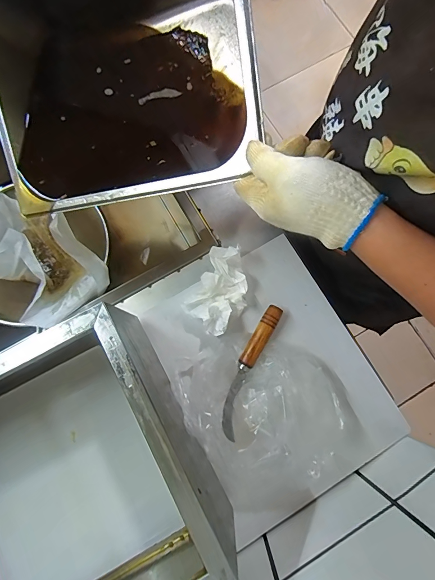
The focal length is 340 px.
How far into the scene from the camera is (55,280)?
621 millimetres

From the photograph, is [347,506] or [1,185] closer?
[347,506]

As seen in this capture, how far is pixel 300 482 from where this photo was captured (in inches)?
17.16

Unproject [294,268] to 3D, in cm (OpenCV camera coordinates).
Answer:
(12.4, -3.5, 54.7)

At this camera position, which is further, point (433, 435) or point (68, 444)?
point (433, 435)

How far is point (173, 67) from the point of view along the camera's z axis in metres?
0.483

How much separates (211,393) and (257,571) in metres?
0.217

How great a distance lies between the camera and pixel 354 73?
30.2cm

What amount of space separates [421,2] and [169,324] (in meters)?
0.431

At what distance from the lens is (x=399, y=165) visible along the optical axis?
269 millimetres

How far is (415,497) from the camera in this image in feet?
1.245

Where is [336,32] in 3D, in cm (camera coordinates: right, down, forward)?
(69.6, -150.1, 197.6)

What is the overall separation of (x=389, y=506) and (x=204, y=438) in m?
0.226

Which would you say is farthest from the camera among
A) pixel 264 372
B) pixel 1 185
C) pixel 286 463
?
pixel 1 185

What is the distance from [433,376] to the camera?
67.40 inches

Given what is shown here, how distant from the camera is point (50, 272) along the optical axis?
2.054 ft

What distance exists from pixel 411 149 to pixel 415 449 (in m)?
0.406

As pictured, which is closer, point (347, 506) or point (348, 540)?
point (348, 540)

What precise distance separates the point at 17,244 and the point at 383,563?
23.85 inches

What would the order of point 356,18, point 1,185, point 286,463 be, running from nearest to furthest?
point 286,463 → point 1,185 → point 356,18

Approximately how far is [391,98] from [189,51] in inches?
13.82

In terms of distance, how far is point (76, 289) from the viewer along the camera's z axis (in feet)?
1.784

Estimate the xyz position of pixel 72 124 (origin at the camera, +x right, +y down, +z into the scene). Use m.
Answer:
(-0.200, -0.228, 0.467)
